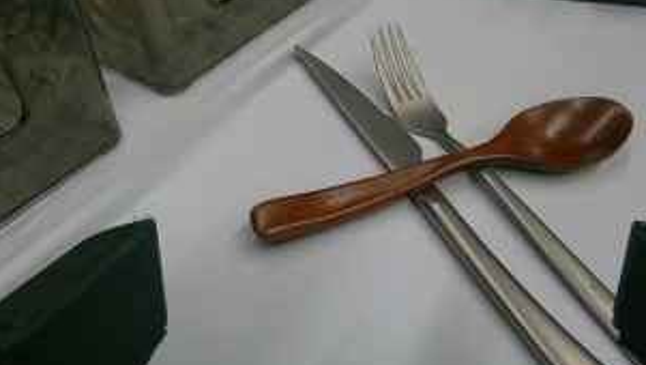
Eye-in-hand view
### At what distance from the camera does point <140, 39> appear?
About 218 millimeters.

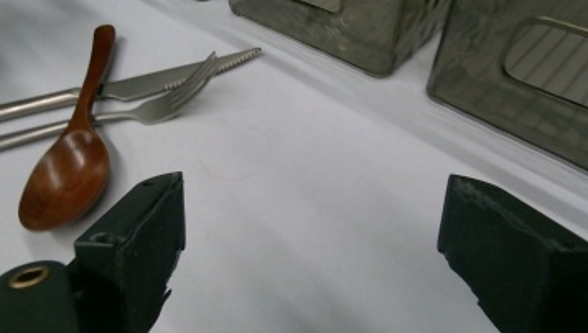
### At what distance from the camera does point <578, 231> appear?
About 154 millimeters.

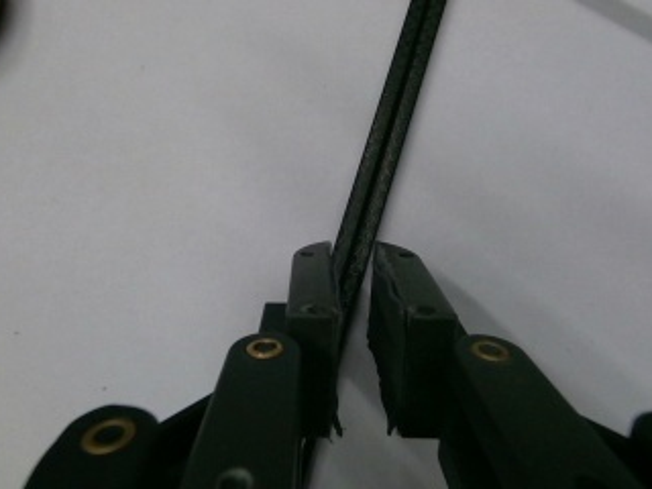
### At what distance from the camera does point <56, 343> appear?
About 117 millimeters.

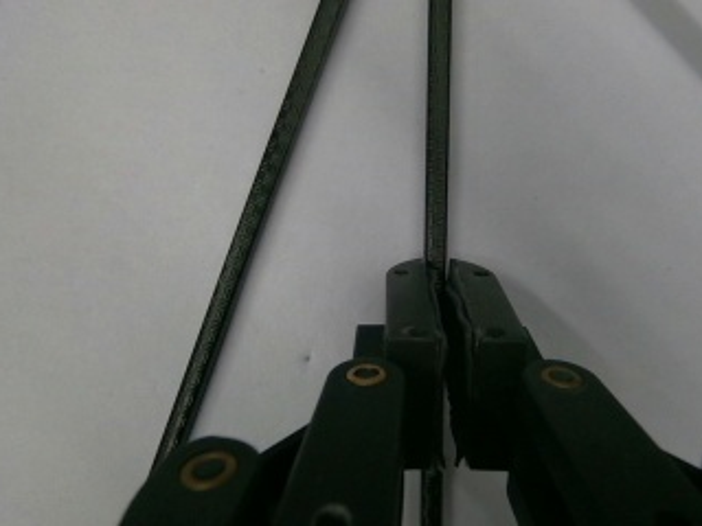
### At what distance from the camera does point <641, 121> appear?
About 104 millimeters.

